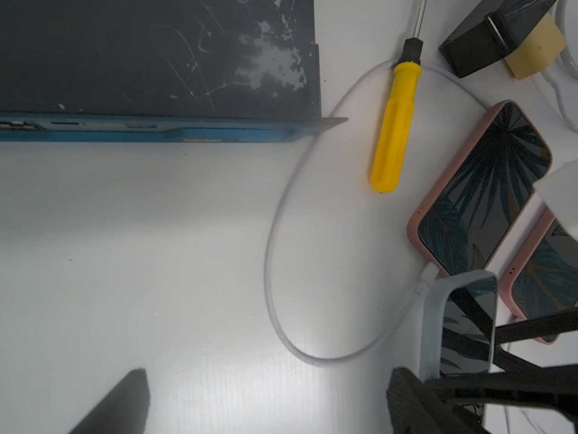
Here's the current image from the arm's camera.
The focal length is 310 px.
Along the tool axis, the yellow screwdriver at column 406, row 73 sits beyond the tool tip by 18 cm.
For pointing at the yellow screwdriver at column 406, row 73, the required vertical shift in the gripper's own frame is up.
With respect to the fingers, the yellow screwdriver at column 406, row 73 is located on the right.
